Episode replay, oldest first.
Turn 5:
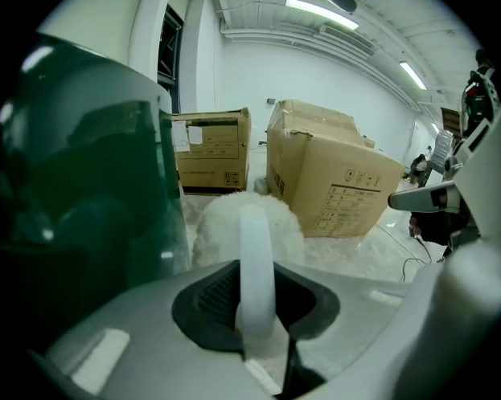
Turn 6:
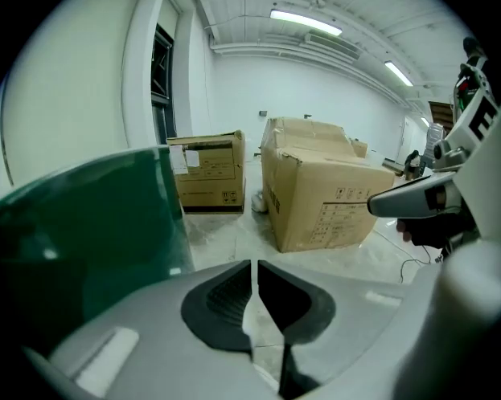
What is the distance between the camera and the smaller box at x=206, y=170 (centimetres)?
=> 68.8 cm
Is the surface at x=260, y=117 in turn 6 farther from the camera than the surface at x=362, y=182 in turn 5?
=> yes
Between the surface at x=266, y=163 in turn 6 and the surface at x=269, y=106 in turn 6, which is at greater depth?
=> the surface at x=269, y=106 in turn 6
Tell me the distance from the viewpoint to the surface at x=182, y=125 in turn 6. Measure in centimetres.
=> 121.1 cm
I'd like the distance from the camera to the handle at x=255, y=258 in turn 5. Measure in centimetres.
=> 8.0 cm
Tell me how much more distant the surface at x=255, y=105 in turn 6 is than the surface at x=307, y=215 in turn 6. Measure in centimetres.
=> 172.8 cm
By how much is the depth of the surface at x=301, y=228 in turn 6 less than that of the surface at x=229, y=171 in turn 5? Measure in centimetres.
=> 25.4 cm
